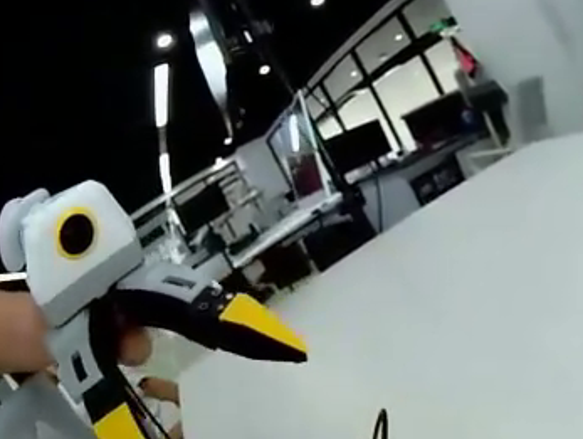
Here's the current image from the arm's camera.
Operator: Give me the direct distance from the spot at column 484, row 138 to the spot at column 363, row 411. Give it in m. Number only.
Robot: 2.35
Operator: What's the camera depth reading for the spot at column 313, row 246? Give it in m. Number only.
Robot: 2.68
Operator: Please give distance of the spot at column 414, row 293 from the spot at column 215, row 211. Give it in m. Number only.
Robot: 3.23
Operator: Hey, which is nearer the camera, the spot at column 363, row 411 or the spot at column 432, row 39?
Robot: spot at column 363, row 411
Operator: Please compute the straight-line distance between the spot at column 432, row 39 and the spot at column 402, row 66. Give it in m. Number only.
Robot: 0.49
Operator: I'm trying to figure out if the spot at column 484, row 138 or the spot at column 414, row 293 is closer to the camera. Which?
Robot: spot at column 414, row 293
